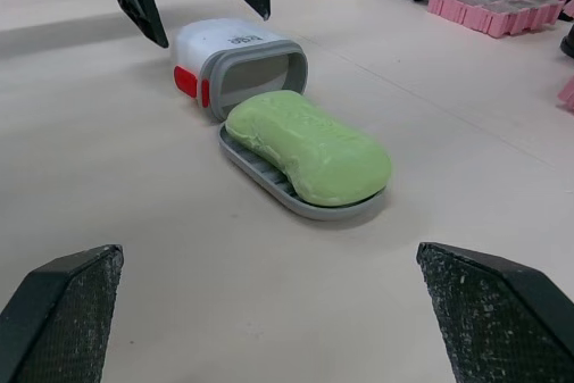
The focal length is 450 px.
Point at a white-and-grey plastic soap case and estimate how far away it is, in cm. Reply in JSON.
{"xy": [231, 60], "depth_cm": 24.7}
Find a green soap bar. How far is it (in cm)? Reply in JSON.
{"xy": [334, 166], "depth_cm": 19.2}
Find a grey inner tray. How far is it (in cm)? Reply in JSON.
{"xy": [258, 169], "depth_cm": 22.3}
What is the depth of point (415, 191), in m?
0.218
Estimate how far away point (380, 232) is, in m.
0.195
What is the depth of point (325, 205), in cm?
19.5
